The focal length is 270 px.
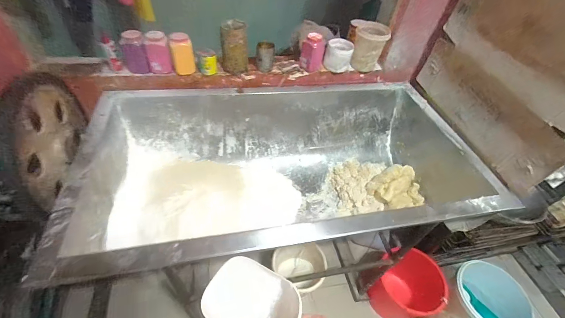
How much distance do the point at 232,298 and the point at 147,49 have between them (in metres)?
0.899

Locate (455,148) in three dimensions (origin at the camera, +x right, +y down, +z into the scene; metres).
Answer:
(0.655, -0.041, 1.010)

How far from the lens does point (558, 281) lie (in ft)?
4.785

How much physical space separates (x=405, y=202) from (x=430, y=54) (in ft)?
2.123

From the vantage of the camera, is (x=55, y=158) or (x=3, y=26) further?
(x=3, y=26)

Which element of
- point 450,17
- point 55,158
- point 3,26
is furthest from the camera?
point 450,17

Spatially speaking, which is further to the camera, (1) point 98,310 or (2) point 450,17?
(1) point 98,310

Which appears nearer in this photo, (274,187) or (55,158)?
(55,158)

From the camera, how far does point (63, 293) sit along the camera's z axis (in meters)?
1.075

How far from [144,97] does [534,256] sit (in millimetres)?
2154

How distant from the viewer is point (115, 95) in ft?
3.250

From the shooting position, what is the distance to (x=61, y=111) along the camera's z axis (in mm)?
852

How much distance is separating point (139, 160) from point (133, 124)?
152 mm

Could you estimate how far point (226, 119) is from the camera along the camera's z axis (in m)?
1.141

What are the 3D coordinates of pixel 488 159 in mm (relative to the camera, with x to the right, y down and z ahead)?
(737, 2, 953)

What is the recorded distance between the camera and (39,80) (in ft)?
2.418

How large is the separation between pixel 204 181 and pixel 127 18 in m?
1.327

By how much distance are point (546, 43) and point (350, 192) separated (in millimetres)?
789

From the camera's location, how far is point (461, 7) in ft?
3.238

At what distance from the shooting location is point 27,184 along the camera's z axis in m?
0.697

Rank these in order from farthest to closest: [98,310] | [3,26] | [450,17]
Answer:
1. [98,310]
2. [450,17]
3. [3,26]

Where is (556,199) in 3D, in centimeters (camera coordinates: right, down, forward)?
(112.1, 16.7, 109.1)

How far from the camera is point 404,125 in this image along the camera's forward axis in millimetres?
1277
